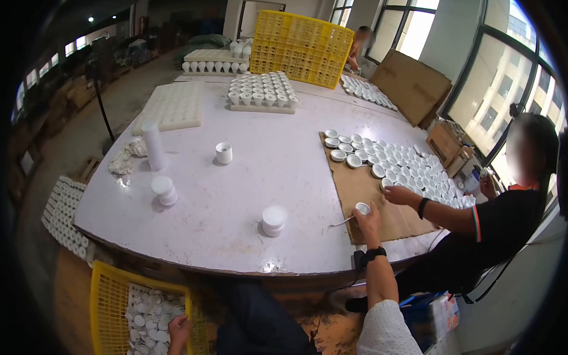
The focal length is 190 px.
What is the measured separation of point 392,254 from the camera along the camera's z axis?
0.55m

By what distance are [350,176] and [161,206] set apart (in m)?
0.73

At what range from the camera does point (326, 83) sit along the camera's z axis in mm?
1492

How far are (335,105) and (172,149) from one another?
1132mm

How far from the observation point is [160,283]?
2.074 feet

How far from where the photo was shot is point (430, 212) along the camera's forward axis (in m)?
0.46

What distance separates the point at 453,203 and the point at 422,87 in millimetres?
1390

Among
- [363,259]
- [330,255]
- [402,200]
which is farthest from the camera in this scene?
[402,200]

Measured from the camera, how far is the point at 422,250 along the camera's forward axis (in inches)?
22.59

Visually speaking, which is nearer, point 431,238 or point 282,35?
point 431,238

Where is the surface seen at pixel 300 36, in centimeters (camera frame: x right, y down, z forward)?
(12.8, -116.7, 119.9)

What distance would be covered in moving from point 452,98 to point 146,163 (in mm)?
2464

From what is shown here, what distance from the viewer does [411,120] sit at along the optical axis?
1.48 m

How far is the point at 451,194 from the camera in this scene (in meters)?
0.84

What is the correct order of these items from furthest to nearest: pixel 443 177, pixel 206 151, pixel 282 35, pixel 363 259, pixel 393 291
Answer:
pixel 282 35
pixel 443 177
pixel 206 151
pixel 363 259
pixel 393 291

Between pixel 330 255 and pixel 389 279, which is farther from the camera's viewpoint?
pixel 330 255

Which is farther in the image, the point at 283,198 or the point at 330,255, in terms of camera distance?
the point at 283,198

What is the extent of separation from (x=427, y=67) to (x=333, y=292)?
7.751 ft

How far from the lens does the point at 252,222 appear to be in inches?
21.33

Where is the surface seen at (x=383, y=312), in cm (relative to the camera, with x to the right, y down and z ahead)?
(19.7, 27.6, 26.0)

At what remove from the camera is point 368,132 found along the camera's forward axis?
3.544ft

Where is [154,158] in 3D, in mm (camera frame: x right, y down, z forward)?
(-444, -63, 519)

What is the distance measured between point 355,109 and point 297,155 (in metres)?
0.85
